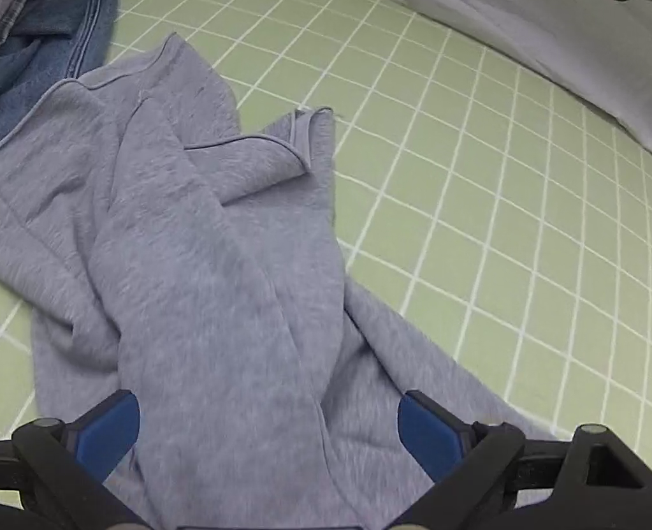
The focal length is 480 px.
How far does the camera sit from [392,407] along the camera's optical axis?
224 mm

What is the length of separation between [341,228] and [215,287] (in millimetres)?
101

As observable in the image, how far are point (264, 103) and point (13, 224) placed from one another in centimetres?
18.7

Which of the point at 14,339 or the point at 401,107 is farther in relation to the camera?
the point at 401,107

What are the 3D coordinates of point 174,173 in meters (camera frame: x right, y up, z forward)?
(-0.079, 0.049, 0.237)

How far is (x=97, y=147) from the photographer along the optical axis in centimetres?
25.7

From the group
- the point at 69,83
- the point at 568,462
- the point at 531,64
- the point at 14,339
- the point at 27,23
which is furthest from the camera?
the point at 531,64

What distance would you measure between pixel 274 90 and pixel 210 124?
0.196 feet

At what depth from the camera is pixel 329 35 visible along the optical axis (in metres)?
0.374

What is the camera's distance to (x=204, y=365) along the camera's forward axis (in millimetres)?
187

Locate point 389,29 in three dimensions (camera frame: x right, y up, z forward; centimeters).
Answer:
(6.4, 21.7, 39.7)

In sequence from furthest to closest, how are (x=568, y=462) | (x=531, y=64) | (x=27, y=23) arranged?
(x=531, y=64)
(x=27, y=23)
(x=568, y=462)

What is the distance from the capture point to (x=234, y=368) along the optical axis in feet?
0.614

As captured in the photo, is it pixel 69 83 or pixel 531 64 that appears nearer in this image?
pixel 69 83

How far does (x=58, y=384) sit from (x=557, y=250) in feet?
1.061

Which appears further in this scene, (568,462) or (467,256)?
(467,256)

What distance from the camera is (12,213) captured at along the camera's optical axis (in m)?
0.231

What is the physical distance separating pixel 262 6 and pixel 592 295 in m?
0.361

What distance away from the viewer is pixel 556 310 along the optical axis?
0.932 ft

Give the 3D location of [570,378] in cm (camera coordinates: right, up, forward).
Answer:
(15.5, -6.8, 26.3)

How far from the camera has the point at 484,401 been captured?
0.775 feet

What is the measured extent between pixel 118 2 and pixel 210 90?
16.7cm

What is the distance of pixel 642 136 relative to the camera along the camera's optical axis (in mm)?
402
